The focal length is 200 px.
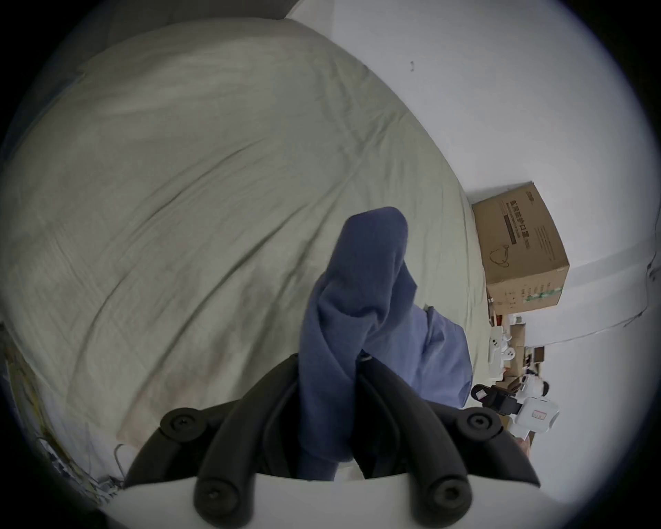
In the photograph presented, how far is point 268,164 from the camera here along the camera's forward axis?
0.538 ft

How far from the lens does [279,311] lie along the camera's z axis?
142 mm

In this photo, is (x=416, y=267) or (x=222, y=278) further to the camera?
(x=416, y=267)

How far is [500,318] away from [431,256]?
1.26 metres

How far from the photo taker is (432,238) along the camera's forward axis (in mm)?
366

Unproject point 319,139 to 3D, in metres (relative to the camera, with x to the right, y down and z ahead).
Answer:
(-0.014, -0.162, 0.217)

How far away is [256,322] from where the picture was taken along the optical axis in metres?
0.13

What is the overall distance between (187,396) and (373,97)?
67.9 centimetres

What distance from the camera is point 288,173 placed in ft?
0.58

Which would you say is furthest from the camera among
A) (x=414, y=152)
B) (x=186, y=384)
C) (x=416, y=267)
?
(x=414, y=152)

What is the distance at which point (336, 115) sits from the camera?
258mm

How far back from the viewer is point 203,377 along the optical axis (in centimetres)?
9.6

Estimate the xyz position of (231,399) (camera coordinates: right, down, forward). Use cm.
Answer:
(-6.8, 9.3, 10.3)

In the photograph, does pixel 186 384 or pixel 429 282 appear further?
pixel 429 282

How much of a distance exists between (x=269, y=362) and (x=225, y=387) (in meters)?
0.04

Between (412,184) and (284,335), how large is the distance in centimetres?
38.3

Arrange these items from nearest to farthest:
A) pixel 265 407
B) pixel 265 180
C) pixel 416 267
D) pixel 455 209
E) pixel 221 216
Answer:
pixel 265 407 → pixel 221 216 → pixel 265 180 → pixel 416 267 → pixel 455 209

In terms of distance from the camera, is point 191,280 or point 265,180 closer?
point 191,280

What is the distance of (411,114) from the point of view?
655 mm

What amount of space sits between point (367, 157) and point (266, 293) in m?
0.26

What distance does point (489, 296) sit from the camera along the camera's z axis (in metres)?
0.81

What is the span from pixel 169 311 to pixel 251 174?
0.13 meters

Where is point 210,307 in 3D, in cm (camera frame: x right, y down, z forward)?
(-7.9, 2.8, 11.2)
